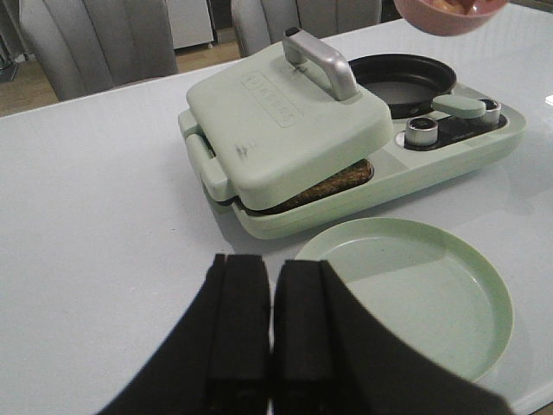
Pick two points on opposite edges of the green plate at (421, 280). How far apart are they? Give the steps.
Physical size ≈ 17.0 cm
Edge pixels: (346, 223), (506, 346)
Size in pixels = √((506 − 346)² + (346 − 223)²) = 202 px
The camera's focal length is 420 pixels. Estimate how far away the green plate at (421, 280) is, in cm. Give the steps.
Depth = focal length × physical size ÷ size in pixels = 420 × 17.0 ÷ 202 = 35.3 cm
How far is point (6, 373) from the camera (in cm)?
35.7
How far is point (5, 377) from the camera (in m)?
0.354
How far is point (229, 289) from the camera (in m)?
0.096
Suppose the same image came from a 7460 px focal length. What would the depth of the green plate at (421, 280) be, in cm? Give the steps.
Depth = focal length × physical size ÷ size in pixels = 7460 × 17.0 ÷ 202 = 627.8 cm
